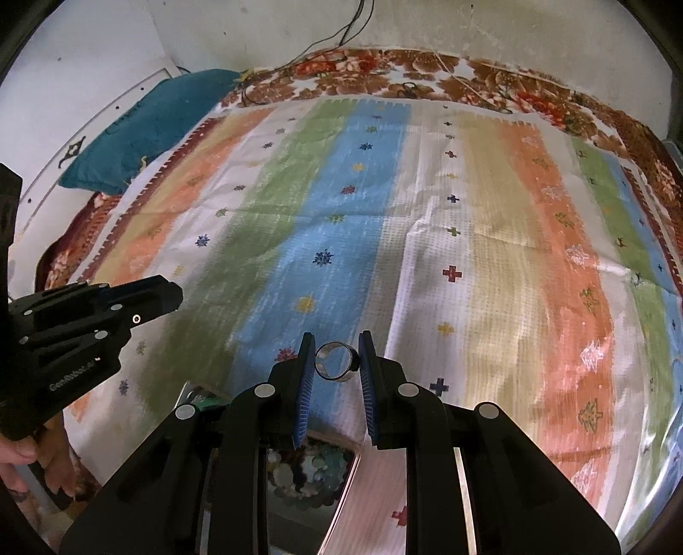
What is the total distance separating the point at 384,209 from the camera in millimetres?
311

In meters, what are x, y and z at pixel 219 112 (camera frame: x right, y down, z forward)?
(-0.380, -0.520, 0.637)

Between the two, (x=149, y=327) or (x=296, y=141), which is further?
(x=296, y=141)

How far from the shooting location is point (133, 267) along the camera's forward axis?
0.333m

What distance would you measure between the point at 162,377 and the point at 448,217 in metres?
0.380

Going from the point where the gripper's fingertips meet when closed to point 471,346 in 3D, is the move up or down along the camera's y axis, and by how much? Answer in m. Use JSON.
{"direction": "down", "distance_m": 0.025}

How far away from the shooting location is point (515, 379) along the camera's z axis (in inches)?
7.43

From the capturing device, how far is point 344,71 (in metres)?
0.616

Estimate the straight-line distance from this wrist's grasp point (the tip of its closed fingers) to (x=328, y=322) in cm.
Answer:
12.1

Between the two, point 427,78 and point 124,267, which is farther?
point 427,78

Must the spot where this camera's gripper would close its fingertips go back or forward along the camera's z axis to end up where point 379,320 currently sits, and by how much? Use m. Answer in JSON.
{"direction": "forward", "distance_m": 0.111}

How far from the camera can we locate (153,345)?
0.822 feet

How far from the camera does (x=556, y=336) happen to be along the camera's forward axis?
0.196 meters

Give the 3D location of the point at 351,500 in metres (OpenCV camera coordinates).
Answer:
(0.008, 0.178, 0.154)

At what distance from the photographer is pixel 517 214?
27.8 cm

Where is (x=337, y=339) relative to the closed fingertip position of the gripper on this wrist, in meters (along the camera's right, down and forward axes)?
(-0.004, 0.019, 0.108)

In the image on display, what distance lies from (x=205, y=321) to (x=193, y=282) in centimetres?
6.5

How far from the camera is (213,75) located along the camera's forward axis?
62.8 centimetres

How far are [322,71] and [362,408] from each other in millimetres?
879

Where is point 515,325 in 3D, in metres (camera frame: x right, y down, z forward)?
(0.171, 0.045, 0.212)

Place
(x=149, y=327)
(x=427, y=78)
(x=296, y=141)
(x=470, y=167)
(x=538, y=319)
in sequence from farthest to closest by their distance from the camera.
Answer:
(x=427, y=78)
(x=296, y=141)
(x=470, y=167)
(x=149, y=327)
(x=538, y=319)

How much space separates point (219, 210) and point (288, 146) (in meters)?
0.178

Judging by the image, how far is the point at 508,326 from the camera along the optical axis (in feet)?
0.701

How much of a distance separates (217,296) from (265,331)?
0.264 ft

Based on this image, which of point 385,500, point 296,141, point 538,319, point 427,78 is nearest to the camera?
point 385,500

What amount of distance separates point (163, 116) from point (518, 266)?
916mm

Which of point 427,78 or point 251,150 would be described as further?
point 427,78
